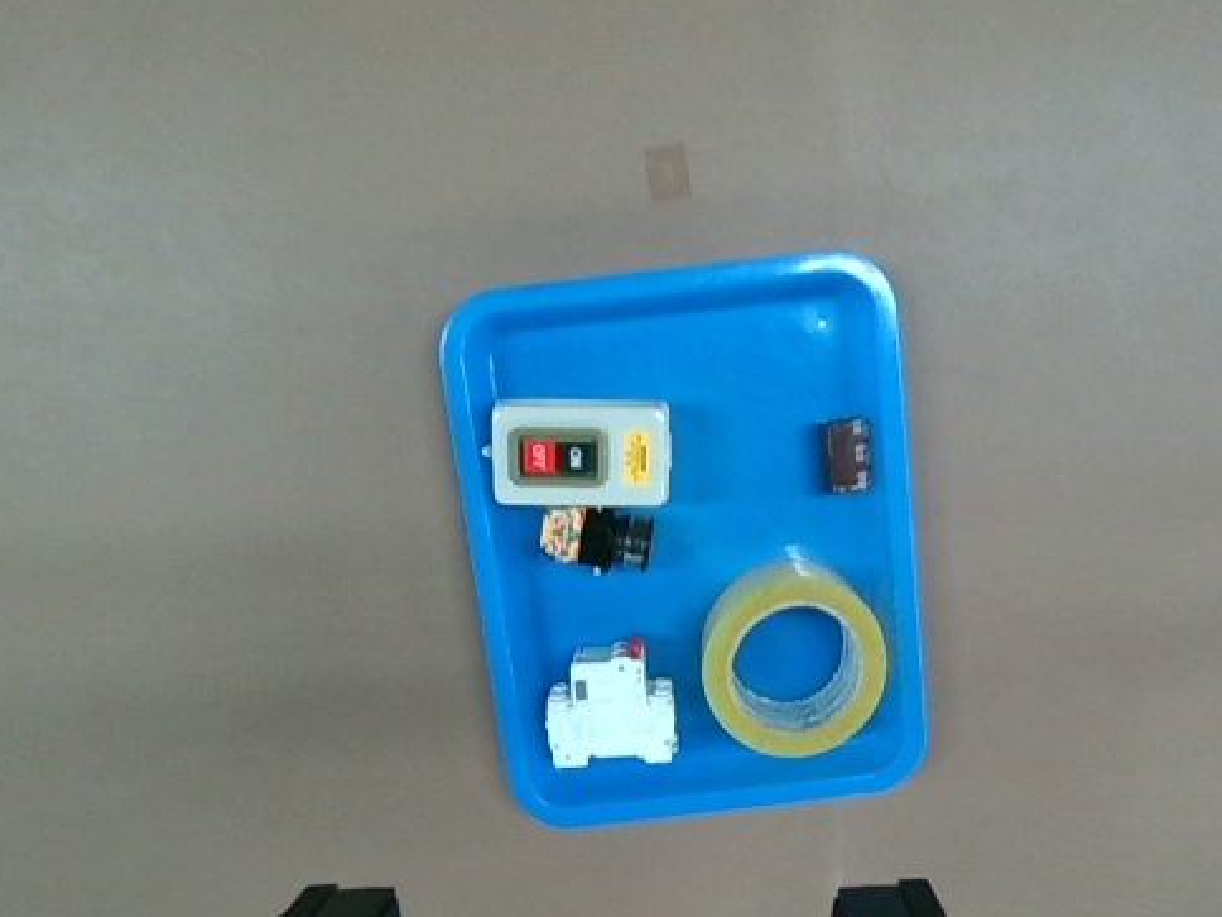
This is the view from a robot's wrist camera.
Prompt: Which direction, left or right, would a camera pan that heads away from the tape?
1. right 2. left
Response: 2

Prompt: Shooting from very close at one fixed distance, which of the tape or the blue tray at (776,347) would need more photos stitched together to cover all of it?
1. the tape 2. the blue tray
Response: 2

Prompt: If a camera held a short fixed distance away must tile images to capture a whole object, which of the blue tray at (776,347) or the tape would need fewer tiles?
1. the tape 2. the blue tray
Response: 1

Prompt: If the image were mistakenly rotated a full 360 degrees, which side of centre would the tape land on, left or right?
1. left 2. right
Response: 2

